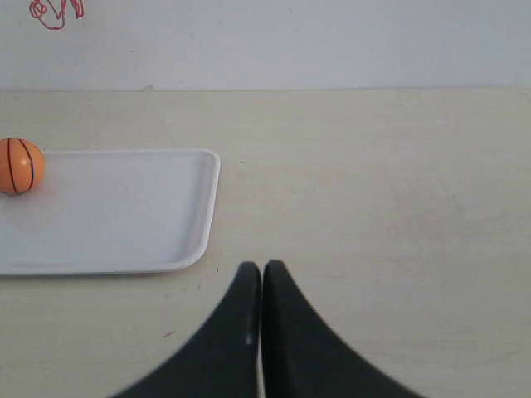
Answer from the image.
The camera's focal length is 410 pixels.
Prompt: To drag the orange ball toward the middle of the image, which side of it do you hold, right or left?
Response: Right

Prompt: For someone facing the lens head-on, which arm, right or left, would have to reach across their body to touch the orange ball?
Response: Left

